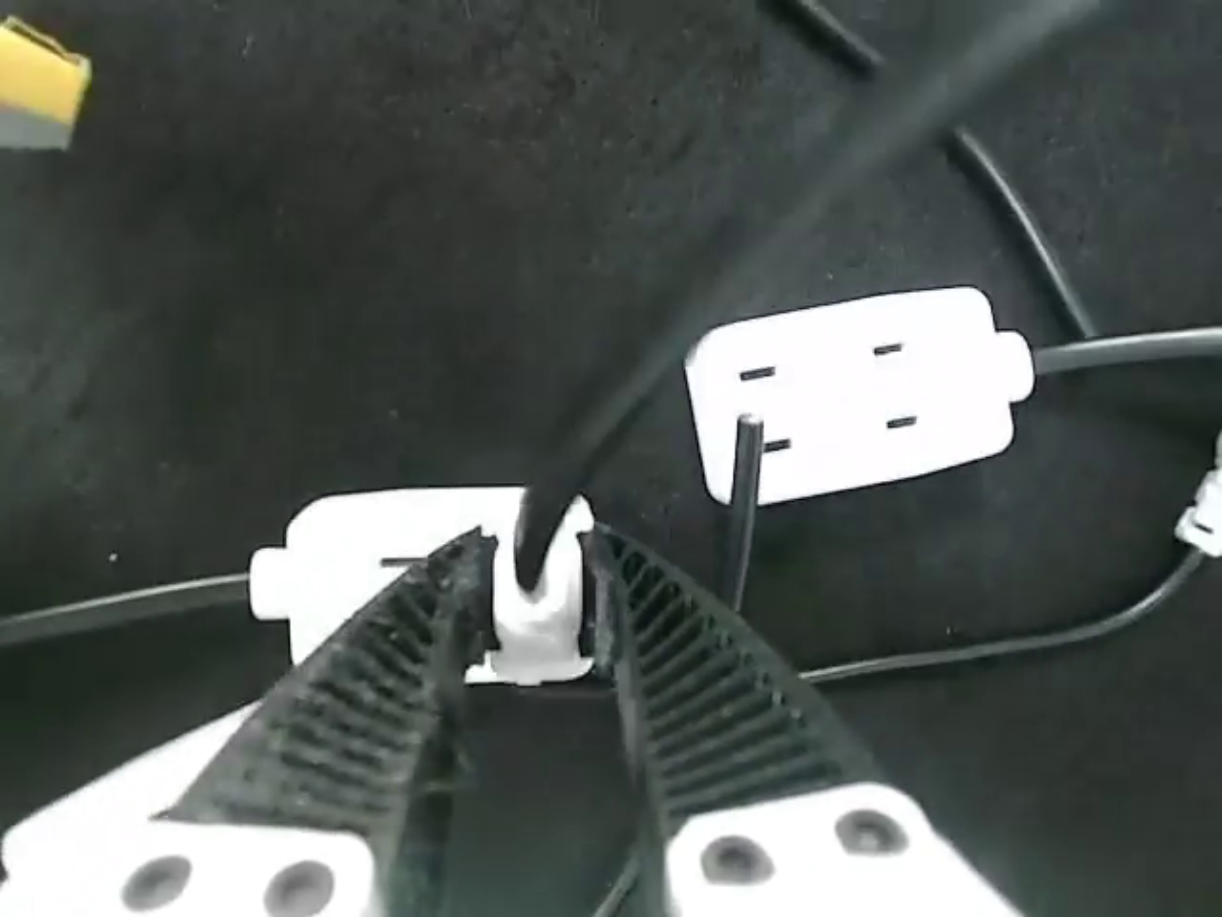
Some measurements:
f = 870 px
Compared to 5.9 centimeters, is the white plug at [875, 390] wider? Yes or no?
no
Roughly how long would you say the white plug at [875, 390] is (cm)?
roughly 5.8 centimeters
Camera distance of the white plug at [875, 390] (cm)?
roughly 13.9 centimeters
